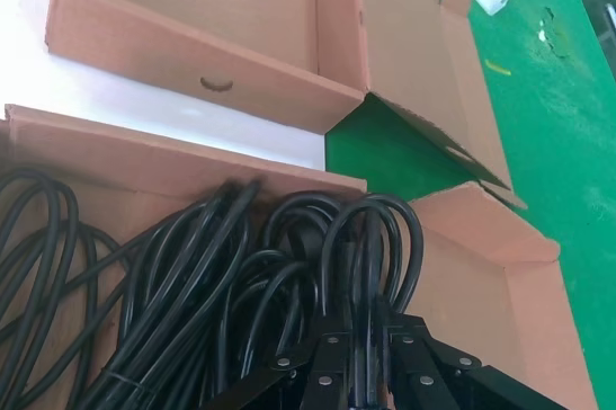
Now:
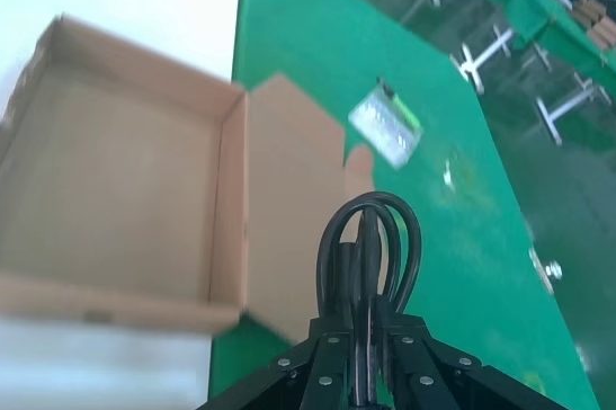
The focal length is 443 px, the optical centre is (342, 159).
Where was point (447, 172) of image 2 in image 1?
[541, 31]
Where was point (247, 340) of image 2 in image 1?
[358, 144]
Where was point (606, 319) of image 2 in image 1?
out of view
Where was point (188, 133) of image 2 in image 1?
out of view
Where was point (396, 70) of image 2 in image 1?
out of view
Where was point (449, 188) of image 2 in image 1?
[545, 46]
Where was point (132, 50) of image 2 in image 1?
out of view
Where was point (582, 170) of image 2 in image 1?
out of view
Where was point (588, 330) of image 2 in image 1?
out of view
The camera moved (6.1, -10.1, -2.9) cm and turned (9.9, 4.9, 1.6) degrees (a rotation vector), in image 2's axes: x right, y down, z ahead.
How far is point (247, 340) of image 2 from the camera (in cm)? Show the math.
Same point in image 1: (358, 144)
Lens distortion: small
Corrected for the turn = (358, 144) rotated by (-9.9, -4.9, -1.6) degrees = (321, 221)
Shift in y = 221 - 340 = -119 px
Pixels from centre = 221 - 159 = 62 px
Depth = (focal length * move down - pixels from centre * move ahead) / shift = (443 * (-10.1) - 62 * (-2.9)) / (-119) = (-4474.3 - (-179.8)) / (-119) = -4294.5 / (-119) = 36.1 cm
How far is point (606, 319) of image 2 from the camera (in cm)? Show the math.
Same point in image 1: out of view, so can't triangulate
Depth by eye ≈ 208.7 cm
